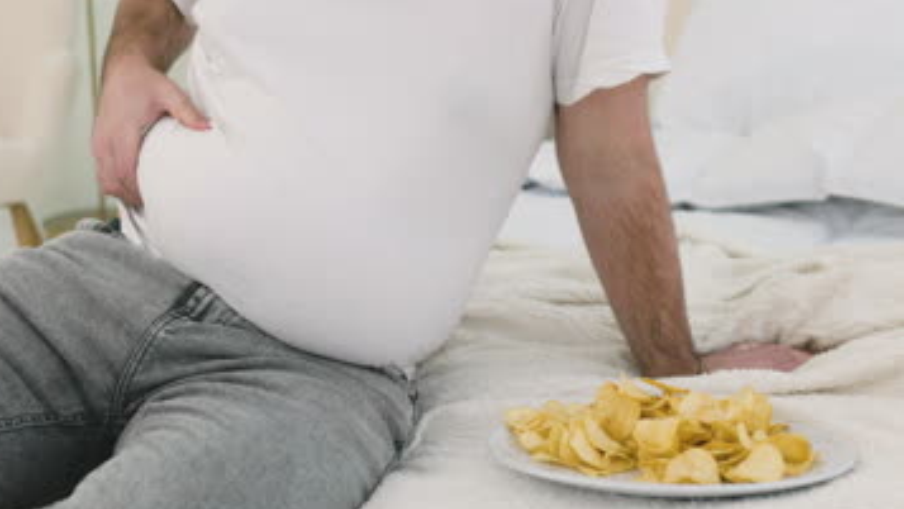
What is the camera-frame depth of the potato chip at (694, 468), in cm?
80.8
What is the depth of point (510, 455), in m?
0.824
